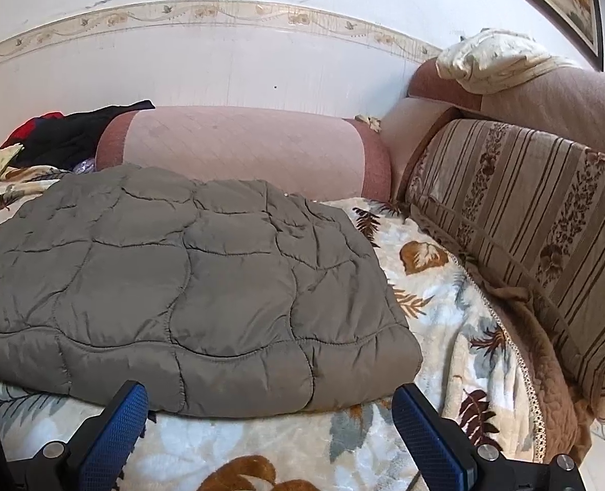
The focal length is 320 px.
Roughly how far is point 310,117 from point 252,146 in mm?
228

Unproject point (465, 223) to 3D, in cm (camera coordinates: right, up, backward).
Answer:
(36.4, 6.2, -63.6)

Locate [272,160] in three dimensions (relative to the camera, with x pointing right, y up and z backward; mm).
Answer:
(-70, 212, -761)

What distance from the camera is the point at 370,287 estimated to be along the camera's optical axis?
28.9cm

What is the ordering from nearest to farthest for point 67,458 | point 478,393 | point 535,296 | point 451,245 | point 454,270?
point 67,458 → point 478,393 → point 535,296 → point 454,270 → point 451,245

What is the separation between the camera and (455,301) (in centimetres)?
44.7

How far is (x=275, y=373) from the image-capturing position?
0.706 feet

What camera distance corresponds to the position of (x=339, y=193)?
0.822 meters

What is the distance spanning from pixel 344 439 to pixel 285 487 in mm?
67

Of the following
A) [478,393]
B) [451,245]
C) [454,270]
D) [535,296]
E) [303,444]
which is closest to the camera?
[303,444]

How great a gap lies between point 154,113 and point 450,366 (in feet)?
2.846

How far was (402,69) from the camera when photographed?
3.220ft

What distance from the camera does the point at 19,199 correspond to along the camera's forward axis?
53.6cm

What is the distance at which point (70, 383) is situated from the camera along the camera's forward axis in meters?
0.181

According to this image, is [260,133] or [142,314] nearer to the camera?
[142,314]

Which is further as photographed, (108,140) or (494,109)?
(108,140)

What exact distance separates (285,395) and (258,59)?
1.001m

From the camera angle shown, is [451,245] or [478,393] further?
[451,245]

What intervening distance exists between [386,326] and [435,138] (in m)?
0.704

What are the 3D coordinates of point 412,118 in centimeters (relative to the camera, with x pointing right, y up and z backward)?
(34.3, 40.2, -87.9)

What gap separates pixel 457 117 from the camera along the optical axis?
0.767 metres

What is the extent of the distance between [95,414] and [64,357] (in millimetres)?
58

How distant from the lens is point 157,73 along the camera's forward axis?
840mm
